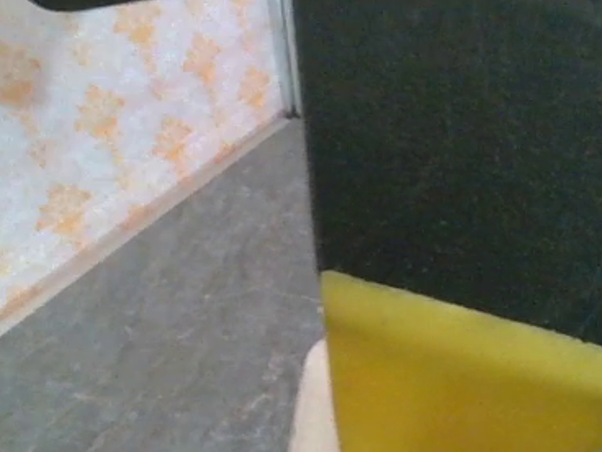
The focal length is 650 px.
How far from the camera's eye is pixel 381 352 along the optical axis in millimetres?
58

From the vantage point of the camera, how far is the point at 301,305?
1.636 ft

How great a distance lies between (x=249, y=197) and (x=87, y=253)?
159mm

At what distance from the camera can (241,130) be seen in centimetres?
77.5

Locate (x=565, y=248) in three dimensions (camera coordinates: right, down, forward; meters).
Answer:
(0.023, 0.002, 0.054)

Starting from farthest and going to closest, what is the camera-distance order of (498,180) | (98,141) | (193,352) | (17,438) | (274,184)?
1. (274,184)
2. (98,141)
3. (193,352)
4. (17,438)
5. (498,180)

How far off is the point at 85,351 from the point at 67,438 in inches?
3.16

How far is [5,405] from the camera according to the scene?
0.45 meters

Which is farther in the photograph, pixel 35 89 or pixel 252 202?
pixel 252 202

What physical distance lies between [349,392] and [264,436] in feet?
1.17

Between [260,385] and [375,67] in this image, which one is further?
[260,385]

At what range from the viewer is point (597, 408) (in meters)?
0.06

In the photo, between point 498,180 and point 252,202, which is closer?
point 498,180

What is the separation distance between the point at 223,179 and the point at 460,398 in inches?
24.85

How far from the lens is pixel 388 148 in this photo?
5.6cm

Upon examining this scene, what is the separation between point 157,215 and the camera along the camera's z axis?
0.65 metres

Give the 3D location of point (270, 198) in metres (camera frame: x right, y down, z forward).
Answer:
(-0.029, -0.026, 0.637)

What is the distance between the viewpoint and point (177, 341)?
1.581 feet

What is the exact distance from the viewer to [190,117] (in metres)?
0.70

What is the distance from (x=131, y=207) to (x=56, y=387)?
0.775 ft

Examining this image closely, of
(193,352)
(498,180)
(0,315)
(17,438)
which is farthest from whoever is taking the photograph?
(0,315)

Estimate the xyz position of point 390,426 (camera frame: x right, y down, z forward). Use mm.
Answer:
(9, 21, 65)

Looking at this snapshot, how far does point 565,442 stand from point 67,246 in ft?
1.94
